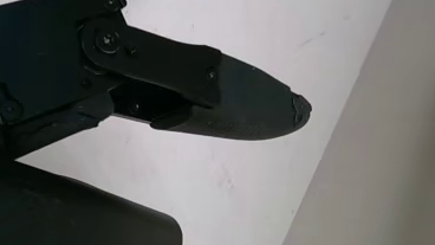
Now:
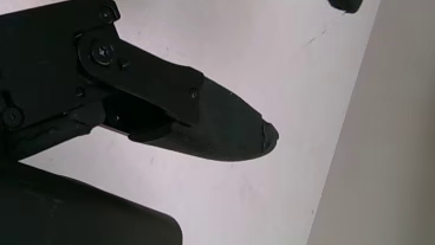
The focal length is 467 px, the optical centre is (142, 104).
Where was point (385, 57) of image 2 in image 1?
[387, 66]
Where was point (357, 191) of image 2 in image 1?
[343, 196]
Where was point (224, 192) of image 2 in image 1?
[200, 181]
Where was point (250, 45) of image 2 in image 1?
[242, 37]
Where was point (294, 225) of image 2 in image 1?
[272, 222]
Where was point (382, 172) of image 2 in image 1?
[369, 180]
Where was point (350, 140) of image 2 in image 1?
[342, 145]
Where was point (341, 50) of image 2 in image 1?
[339, 53]
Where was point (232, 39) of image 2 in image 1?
[224, 29]
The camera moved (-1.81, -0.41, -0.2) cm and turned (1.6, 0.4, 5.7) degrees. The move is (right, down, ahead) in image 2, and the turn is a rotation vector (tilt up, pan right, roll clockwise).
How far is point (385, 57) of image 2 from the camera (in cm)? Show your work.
Same point in image 1: (387, 66)
Lens distortion: small
With the camera's turn undone = (387, 66) rotated by (-1.6, -0.4, -5.7) degrees = (378, 55)
Shift in x = 378 - 385 = -7 px, too small to triangulate
Depth by eye ≈ 107.3 cm
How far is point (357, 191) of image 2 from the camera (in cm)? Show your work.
Same point in image 1: (343, 196)
Lens distortion: small
With the camera's turn undone = (343, 196) rotated by (-1.6, -0.4, -5.7) degrees = (349, 189)
Shift in x = 349 - 357 = -8 px, too small to triangulate
Depth by eye ≈ 92.7 cm
